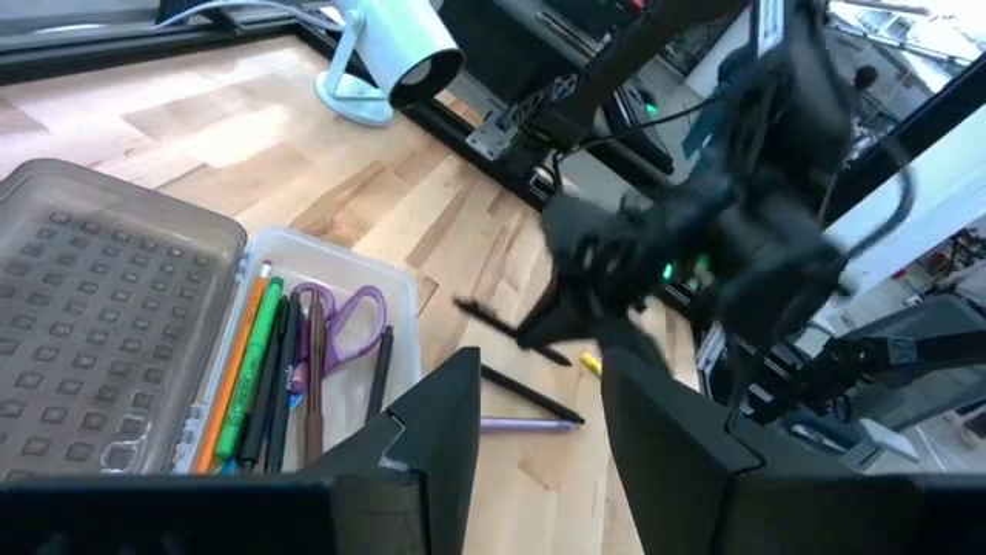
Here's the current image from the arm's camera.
(1) Need depth of the green pen near (253, 370) from the camera.
Solution: 32.6 centimeters
(2) how much to nudge the hand left or right for the orange pencil near (227, 384)
Solution: Left by 18.3 centimeters
(3) How far should I advance the hand so its fingertips are level with the orange pencil near (227, 384)?
Solution: 17.7 centimeters
(4) Does the green pen near (253, 370) appear on the left or right relative to the tool tip?
Solution: Left
